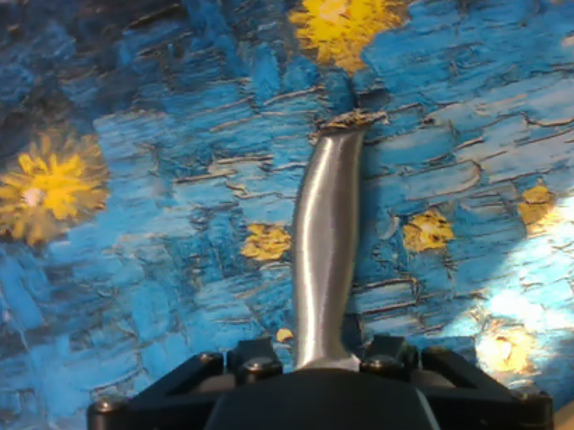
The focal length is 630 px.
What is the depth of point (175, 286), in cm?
32.0
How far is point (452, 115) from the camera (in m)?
0.308
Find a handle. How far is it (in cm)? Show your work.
Pixel: (328, 234)
Opposite edges: (293, 247), (356, 249)
Apparent span = √((356 − 293)² + (249 − 247)²) = 63 px
Actual span ≈ 3.0 cm
Distance = focal length × actual span / apparent span = 630 × 3.0 / 63 = 30.0 cm
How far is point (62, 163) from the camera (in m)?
0.317
